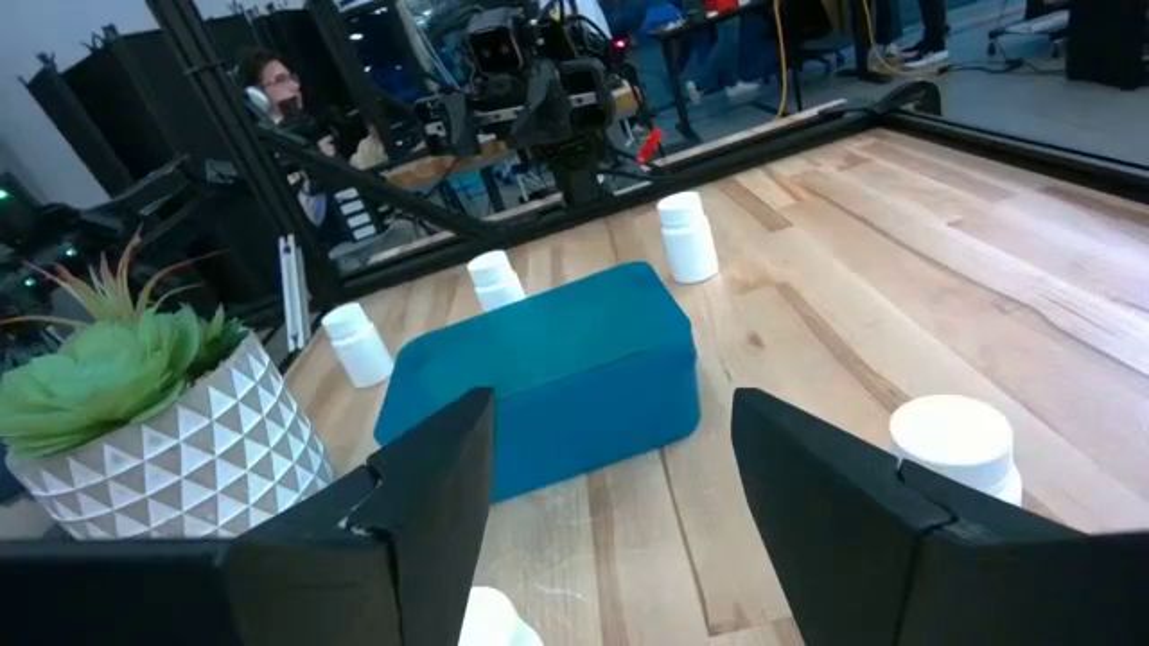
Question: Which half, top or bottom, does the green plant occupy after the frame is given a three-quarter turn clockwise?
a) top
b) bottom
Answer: b)

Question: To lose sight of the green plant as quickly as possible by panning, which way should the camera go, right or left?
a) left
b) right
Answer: b)

